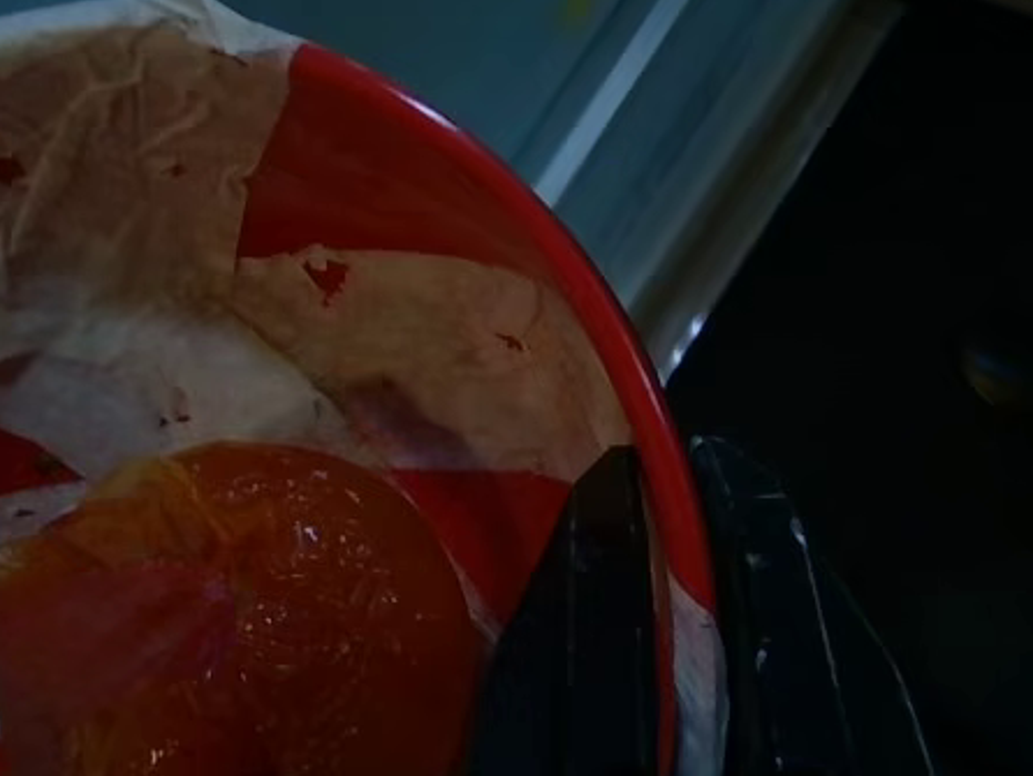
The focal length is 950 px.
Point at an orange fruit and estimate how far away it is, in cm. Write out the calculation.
Location: (230, 652)
Opposite edges: (2, 735), (468, 622)
Apparent size = √((468 − 2)² + (735 − 622)²) = 480 px
Real size ≈ 5.7 cm
Distance from the camera = focal length × real size / apparent size = 950 × 5.7 / 480 = 11.3 cm
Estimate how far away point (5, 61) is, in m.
0.085
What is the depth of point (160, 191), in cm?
10.6
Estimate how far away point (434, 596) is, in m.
0.116
